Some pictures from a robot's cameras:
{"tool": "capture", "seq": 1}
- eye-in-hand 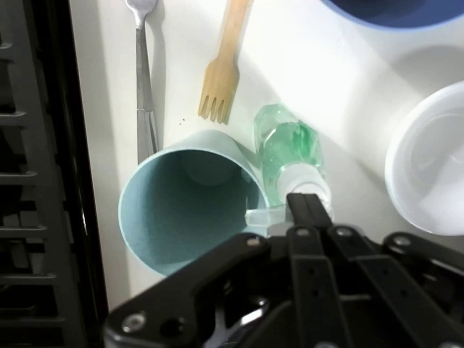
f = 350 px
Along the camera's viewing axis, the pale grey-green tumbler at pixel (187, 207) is 0.294 meters out.
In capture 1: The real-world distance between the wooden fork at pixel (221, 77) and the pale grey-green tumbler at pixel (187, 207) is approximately 0.116 meters.
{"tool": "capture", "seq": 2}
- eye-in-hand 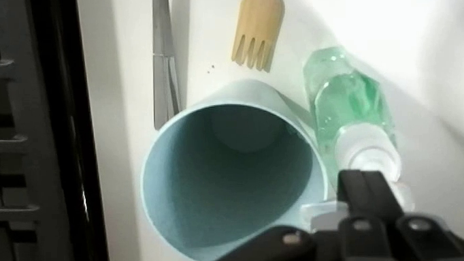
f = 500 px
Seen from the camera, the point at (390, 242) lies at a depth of 0.121 meters.
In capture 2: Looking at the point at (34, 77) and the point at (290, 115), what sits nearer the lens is the point at (290, 115).
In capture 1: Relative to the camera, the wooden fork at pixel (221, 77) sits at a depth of 0.307 meters.
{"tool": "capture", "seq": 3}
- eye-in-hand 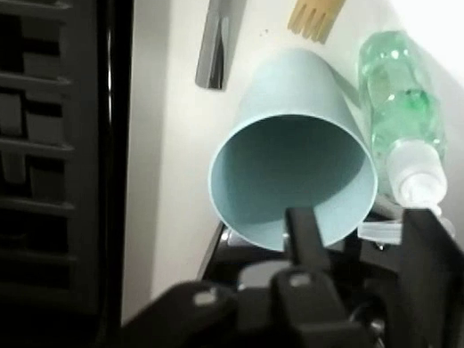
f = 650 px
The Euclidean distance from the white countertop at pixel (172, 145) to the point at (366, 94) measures 0.162 meters.
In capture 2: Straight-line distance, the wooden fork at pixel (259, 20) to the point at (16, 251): 0.271 meters.
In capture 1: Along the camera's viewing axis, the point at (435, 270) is 0.106 meters out.
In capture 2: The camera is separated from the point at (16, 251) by 0.419 meters.
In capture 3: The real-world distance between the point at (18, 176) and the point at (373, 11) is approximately 0.303 meters.
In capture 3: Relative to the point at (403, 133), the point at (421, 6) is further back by 0.076 meters.
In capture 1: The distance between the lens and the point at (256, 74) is 0.307 meters.
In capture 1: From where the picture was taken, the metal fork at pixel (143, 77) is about 0.302 meters away.
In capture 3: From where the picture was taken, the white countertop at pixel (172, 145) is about 0.491 meters away.
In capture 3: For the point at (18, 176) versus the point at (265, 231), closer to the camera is the point at (265, 231).
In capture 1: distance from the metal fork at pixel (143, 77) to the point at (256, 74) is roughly 0.096 meters
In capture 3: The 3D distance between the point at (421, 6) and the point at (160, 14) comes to 0.170 meters.
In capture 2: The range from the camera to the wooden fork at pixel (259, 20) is 0.338 meters.
